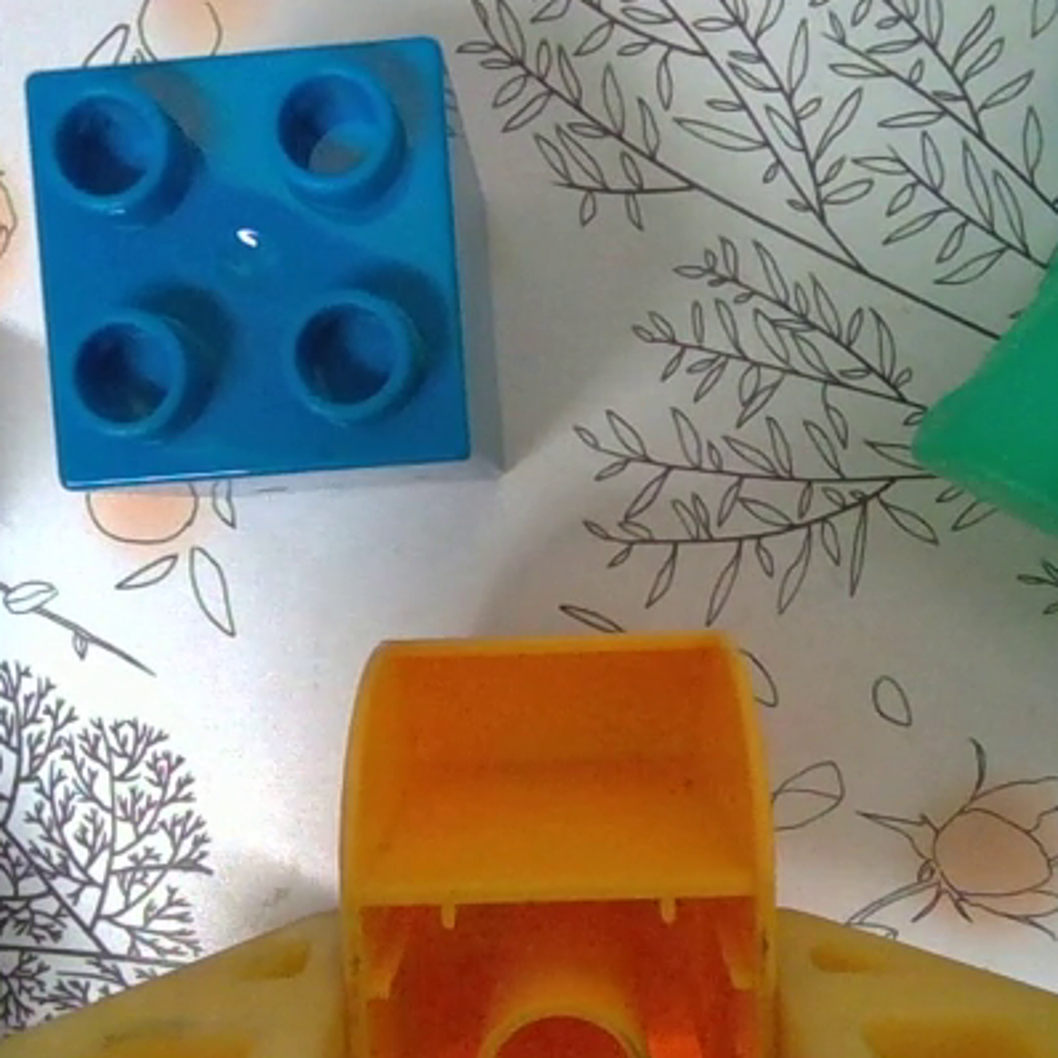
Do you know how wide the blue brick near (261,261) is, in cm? 3.2 centimetres.
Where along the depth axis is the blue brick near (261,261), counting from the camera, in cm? 7.6 centimetres.
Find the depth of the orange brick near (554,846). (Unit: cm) 8.6 centimetres.
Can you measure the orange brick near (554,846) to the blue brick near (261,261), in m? 0.051 metres.
